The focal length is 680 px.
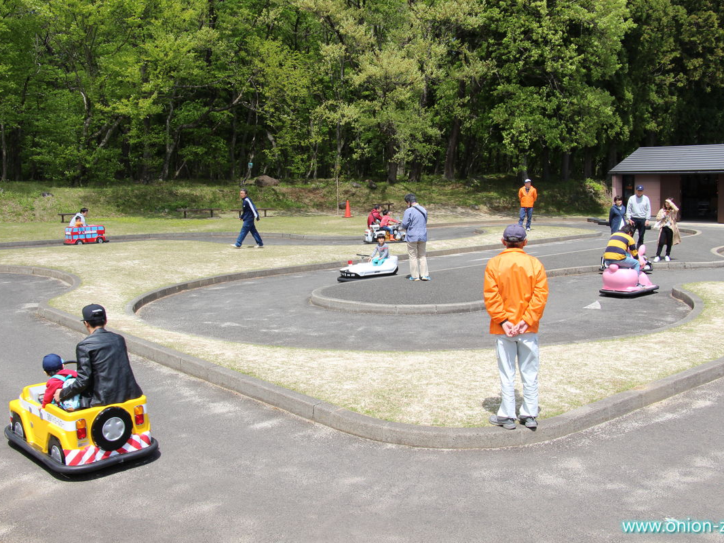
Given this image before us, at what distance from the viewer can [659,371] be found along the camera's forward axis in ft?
26.4

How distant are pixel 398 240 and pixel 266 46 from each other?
21056 millimetres

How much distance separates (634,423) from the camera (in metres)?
6.68

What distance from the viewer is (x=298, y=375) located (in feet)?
26.4

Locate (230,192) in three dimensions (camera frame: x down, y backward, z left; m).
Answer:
(-4.87, -41.71, 8.11)

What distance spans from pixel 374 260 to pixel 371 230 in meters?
6.63

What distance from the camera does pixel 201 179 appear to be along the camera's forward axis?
4715 centimetres

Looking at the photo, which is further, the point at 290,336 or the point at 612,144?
the point at 612,144

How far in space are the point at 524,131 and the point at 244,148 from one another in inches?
864

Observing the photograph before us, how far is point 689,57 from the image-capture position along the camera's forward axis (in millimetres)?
48444

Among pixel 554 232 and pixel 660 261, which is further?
pixel 554 232

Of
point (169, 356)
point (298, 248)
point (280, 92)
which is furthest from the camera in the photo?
point (280, 92)

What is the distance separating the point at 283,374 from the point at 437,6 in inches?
1508

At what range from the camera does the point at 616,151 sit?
169 ft

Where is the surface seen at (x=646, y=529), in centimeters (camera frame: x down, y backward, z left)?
(174, -461, -192)

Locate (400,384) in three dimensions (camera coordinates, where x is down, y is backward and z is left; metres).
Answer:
(1.28, -7.67, -0.44)

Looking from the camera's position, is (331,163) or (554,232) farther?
(331,163)

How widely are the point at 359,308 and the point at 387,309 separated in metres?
0.57

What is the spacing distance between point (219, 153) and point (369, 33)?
43.8 ft

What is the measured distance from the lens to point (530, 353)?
6230mm

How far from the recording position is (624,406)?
6.95m

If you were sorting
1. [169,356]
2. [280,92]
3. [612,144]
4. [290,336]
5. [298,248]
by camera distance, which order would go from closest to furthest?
1. [169,356]
2. [290,336]
3. [298,248]
4. [280,92]
5. [612,144]

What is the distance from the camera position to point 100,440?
220 inches
